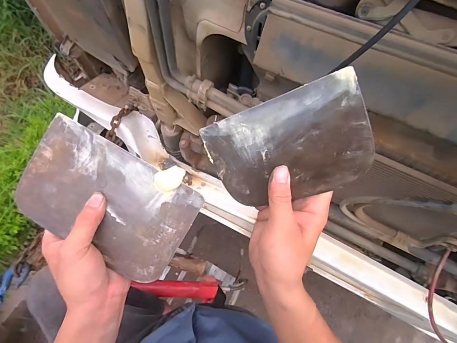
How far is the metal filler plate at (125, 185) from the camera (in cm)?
29.5
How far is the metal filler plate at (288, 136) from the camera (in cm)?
27.3
